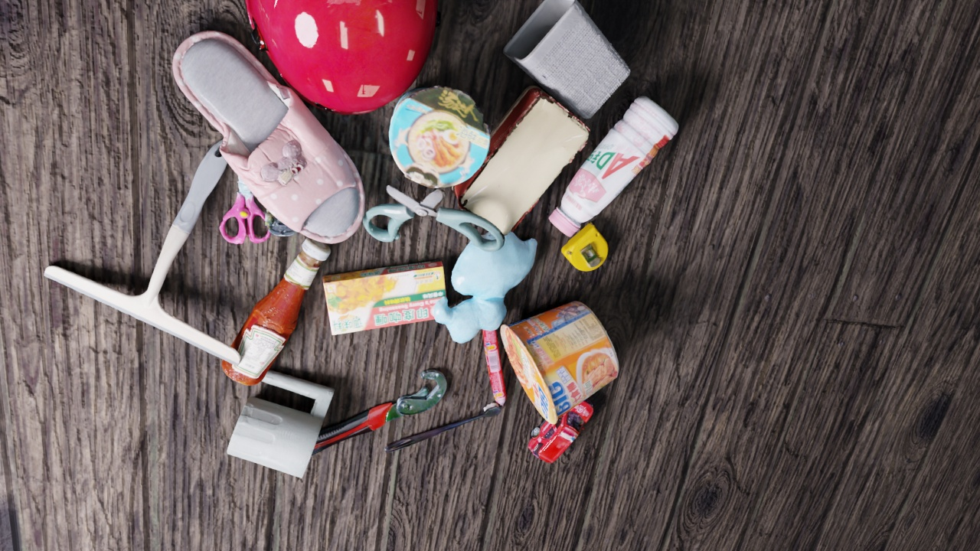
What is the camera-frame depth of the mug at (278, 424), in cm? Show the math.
Opposite edges: (295, 377), (264, 466)
Real size parallel to the image plane: about 12.5 cm
Apparent size = sqrt((295 - 264)^2 + (466 - 377)^2) = 94 px
Focal length: about 700 px
Distance from the camera = focal length * real size / apparent size = 700 * 12.5 / 94 = 93.1 cm
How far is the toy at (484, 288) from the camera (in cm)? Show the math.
Opposite edges: (511, 232), (453, 340)
Real size parallel to the image plane: about 16.4 cm
Apparent size = sqrt((511 - 453)^2 + (340 - 232)^2) = 123 px
Distance from the camera = focal length * real size / apparent size = 700 * 16.4 / 123 = 93.3 cm
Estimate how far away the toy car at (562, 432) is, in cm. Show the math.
Opposite edges: (587, 401), (535, 455)
Real size parallel to the image plane: about 11.5 cm
Apparent size = sqrt((587 - 535)^2 + (455 - 401)^2) = 75 px
Distance from the camera = focal length * real size / apparent size = 700 * 11.5 / 75 = 107.3 cm
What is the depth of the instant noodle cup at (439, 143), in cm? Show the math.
Opposite edges: (439, 86), (439, 188)
Real size parallel to the image plane: about 11.7 cm
Apparent size = 188 - 86 = 102 px
Distance from the camera = focal length * real size / apparent size = 700 * 11.7 / 102 = 80.3 cm
